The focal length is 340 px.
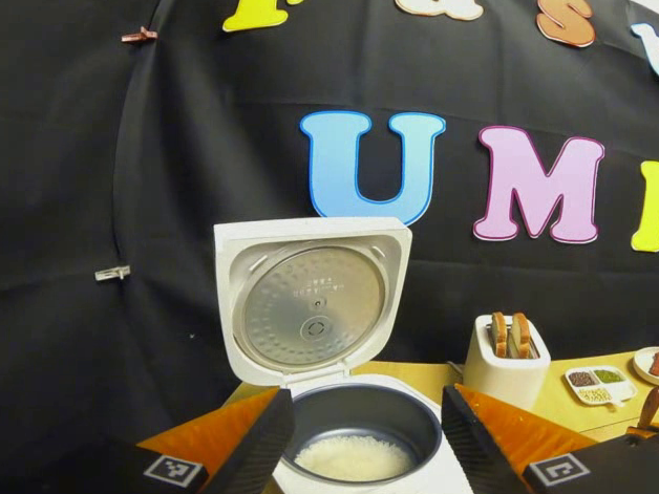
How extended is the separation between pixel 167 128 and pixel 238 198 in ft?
1.006

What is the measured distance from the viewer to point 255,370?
0.399m

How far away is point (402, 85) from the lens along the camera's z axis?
0.678m

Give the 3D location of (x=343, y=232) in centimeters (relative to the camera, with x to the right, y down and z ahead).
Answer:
(1.5, -1.8, 36.0)

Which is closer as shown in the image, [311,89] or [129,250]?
[311,89]

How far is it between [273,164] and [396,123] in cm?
30.1

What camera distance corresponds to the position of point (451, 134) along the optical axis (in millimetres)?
685

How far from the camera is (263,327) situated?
383 mm

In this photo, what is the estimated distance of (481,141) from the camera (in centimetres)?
67.6

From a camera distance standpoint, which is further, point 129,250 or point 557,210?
point 129,250

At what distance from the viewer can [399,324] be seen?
0.783 m

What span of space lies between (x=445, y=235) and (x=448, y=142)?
244mm

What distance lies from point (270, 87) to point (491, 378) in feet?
2.728

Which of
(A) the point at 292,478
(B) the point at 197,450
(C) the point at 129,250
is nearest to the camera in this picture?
(B) the point at 197,450

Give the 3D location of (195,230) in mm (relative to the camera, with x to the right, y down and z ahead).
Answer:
(-341, -46, 806)

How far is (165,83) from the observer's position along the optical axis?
735 mm

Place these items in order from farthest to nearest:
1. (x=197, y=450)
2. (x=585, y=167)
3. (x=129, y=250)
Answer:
1. (x=129, y=250)
2. (x=585, y=167)
3. (x=197, y=450)

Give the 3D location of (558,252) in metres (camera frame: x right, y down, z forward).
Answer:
(0.563, 0.019, 0.689)

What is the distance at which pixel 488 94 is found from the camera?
0.652 meters

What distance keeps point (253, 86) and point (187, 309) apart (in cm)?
67.7

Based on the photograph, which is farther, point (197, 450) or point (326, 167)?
point (326, 167)

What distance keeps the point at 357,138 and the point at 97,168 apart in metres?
0.661

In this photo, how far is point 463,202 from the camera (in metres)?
0.711
